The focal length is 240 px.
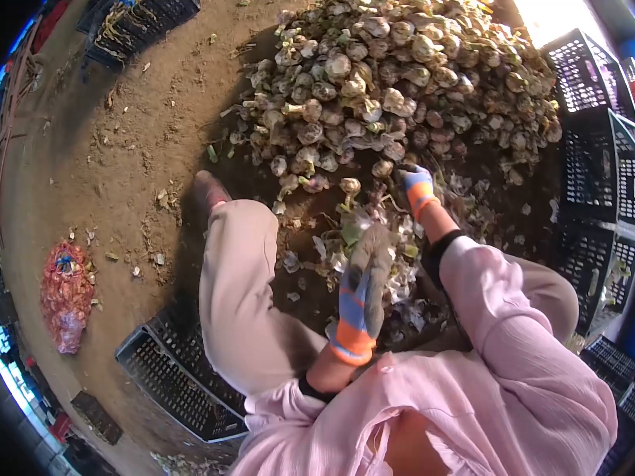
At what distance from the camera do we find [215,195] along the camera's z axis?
55.5 cm

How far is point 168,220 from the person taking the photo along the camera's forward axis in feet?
2.134

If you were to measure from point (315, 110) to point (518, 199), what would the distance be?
0.642 m

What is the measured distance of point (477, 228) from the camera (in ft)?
1.891

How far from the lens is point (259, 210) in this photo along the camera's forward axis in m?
0.539

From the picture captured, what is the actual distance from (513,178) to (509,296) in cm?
49.7

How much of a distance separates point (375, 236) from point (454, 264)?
0.450ft

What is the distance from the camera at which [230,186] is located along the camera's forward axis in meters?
0.625

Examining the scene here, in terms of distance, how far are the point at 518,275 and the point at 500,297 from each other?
45mm

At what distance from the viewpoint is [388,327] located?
67.0 cm

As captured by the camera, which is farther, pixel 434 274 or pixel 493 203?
pixel 493 203

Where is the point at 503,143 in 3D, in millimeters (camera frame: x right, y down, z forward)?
(515, -266, 493)

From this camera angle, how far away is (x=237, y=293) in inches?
12.54

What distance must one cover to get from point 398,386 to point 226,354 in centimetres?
20.3

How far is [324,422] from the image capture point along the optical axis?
0.663 feet

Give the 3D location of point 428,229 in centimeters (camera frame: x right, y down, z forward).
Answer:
(18.5, -1.4, 37.6)

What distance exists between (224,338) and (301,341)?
0.391ft

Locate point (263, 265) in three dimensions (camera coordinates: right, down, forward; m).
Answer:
(-0.097, 0.049, 0.422)

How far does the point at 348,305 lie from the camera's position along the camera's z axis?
0.250 metres
